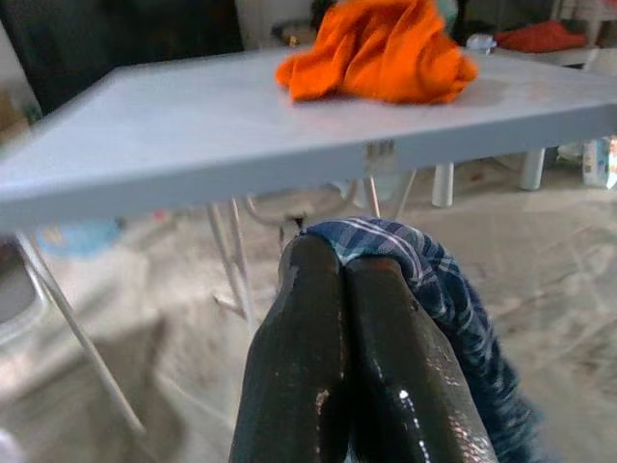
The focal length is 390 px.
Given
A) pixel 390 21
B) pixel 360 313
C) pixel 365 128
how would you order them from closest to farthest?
pixel 360 313 < pixel 365 128 < pixel 390 21

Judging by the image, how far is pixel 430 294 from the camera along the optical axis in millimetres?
96

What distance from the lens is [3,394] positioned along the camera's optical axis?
3.316ft

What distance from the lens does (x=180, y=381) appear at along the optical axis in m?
1.016

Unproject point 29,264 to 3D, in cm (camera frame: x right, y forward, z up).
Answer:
(-59.4, 81.2, -7.1)

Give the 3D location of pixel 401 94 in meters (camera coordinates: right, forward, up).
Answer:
(0.099, 0.449, 0.156)

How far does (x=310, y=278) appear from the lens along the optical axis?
0.239 feet

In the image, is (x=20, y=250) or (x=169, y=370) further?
(x=169, y=370)

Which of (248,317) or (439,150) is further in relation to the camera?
(248,317)

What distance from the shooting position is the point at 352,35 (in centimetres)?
48.9

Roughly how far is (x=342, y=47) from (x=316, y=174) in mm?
211

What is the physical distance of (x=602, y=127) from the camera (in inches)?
17.16

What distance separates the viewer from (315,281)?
0.072m

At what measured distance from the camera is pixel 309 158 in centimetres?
36.8

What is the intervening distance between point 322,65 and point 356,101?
0.256 feet

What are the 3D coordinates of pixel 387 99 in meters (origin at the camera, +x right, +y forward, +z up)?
(0.084, 0.460, 0.153)

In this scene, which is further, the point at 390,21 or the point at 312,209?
the point at 312,209

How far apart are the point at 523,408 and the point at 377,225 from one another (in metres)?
0.080

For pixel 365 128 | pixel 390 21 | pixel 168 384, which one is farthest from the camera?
pixel 168 384

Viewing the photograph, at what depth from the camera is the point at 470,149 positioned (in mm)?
402

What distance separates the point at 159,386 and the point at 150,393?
0.025 m

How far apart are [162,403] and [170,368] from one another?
0.105 metres

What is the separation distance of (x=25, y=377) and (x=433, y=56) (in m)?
1.244
